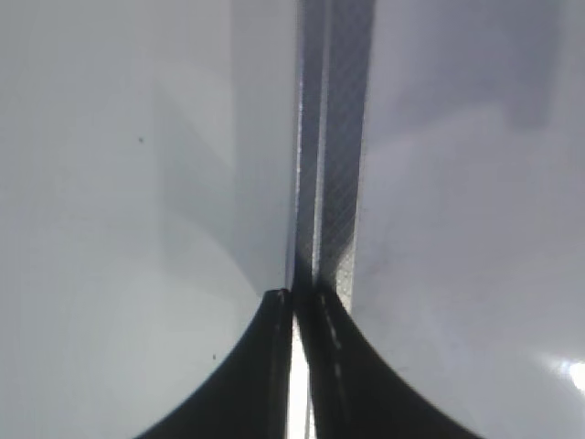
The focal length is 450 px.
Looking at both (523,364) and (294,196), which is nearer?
(294,196)

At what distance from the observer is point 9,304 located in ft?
0.435

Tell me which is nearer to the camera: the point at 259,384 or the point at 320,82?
the point at 259,384

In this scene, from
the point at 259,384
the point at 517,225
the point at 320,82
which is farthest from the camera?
the point at 517,225

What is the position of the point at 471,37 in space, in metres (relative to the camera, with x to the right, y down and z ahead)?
(0.044, -0.041, 0.113)

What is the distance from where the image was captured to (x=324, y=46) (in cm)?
10.6

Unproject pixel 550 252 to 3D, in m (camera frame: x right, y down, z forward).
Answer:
(0.074, 0.014, 0.131)

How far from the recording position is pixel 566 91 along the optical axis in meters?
0.118

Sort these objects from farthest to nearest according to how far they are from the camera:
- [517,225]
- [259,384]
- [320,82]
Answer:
[517,225] → [320,82] → [259,384]

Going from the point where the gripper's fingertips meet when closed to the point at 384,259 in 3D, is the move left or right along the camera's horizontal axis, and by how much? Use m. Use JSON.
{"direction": "right", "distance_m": 0.023}

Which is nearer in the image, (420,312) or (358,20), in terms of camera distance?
(358,20)

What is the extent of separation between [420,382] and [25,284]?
0.392 feet

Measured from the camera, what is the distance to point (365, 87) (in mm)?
109

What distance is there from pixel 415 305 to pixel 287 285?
38mm

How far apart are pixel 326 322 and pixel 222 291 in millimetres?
47

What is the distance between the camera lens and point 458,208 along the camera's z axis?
4.95 inches

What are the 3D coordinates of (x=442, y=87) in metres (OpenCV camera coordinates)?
(0.038, -0.030, 0.116)

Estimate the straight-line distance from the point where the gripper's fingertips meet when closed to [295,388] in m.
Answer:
0.028

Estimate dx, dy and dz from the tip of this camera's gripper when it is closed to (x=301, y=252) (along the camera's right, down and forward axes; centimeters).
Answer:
(0.0, -2.2, 0.1)

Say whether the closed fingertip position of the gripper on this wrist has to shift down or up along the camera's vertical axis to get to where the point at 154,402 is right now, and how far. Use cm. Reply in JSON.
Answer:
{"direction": "down", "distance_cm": 2.8}

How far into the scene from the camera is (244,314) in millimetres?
137

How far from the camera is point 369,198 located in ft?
0.386

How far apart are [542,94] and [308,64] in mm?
62

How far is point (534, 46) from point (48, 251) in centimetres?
14.1

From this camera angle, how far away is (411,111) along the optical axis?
116 millimetres

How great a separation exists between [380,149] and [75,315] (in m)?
0.101

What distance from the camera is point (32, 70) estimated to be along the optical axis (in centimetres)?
11.5
